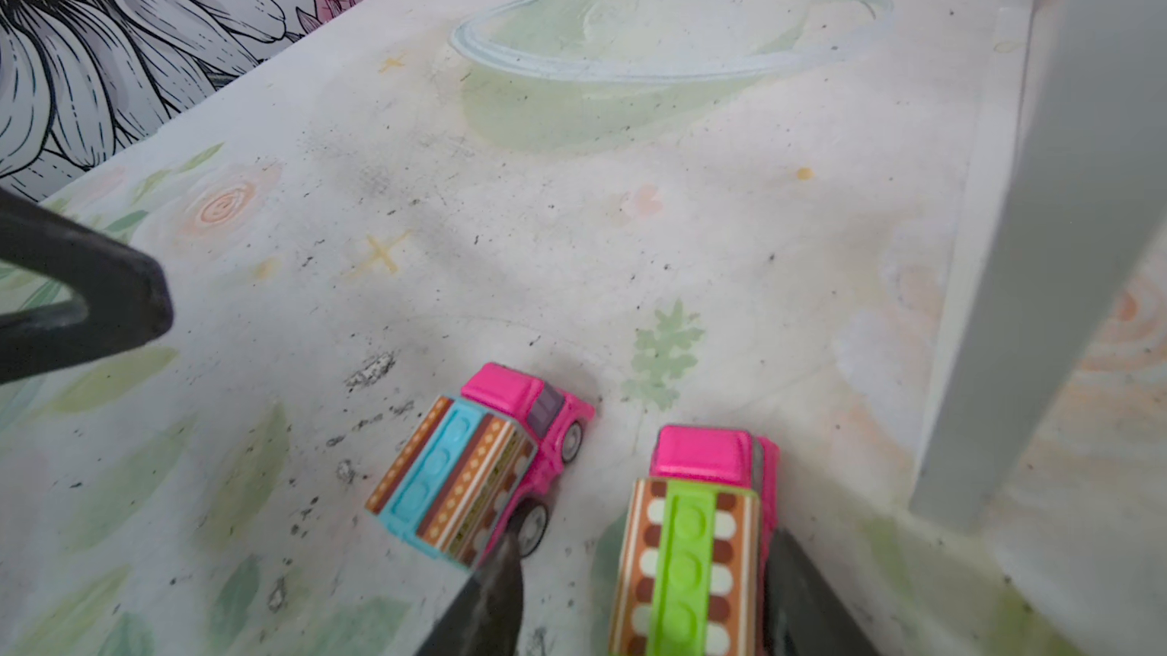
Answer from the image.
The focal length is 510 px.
In this picture, how far from the camera is the car near x=497, y=440, in inches?

~4.6 inches

how wide is the car near x=497, y=440, more than 0.7 inches? Reply YES or NO.

YES

